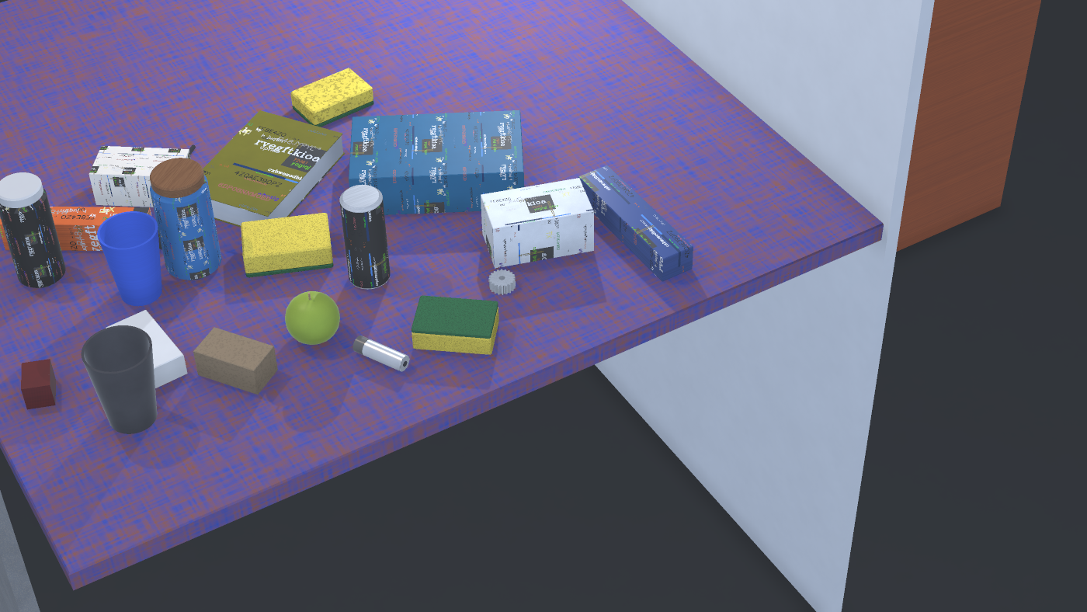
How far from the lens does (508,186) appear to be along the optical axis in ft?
7.747

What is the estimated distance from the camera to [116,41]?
2.703 meters

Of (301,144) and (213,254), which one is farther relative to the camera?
(301,144)

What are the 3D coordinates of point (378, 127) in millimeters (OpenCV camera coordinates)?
(-224, -242, 2423)

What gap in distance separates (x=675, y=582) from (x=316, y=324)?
3.486 feet

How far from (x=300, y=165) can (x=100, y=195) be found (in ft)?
0.887

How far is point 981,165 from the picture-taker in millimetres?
3583

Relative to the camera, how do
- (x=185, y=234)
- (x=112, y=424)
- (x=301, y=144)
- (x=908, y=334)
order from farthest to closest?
(x=908, y=334) > (x=301, y=144) > (x=185, y=234) > (x=112, y=424)

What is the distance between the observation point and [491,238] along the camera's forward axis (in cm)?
227.9

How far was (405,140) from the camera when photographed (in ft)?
7.880

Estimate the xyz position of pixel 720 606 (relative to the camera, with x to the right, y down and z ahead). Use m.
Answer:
(0.293, 0.497, 2.952)

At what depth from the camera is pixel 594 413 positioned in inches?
129.39

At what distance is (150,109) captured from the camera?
257.2cm

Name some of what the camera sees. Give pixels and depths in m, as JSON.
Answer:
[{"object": "battery", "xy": [380, 353], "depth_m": 2.161}, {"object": "box", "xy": [437, 158], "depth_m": 2.370}]

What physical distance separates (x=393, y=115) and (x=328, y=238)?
0.780 ft

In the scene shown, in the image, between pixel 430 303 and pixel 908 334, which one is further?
pixel 908 334

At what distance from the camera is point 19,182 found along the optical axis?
7.258 feet

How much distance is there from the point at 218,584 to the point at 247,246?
0.916 m
